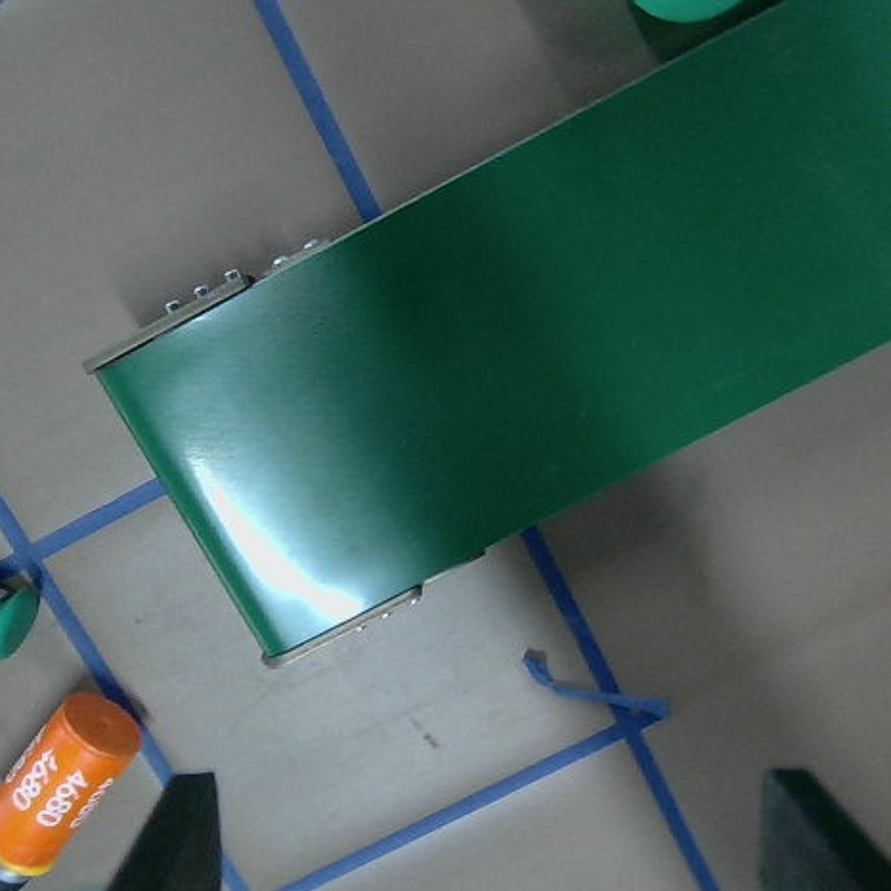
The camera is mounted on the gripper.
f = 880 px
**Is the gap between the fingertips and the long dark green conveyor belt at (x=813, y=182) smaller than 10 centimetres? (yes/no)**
No

